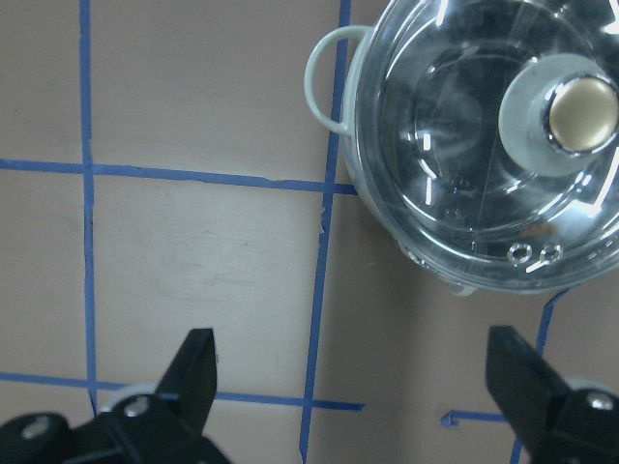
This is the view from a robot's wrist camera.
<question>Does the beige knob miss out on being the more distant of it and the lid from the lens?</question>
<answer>yes</answer>
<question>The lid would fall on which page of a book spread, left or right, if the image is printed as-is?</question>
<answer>right</answer>
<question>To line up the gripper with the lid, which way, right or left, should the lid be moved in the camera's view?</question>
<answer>left</answer>
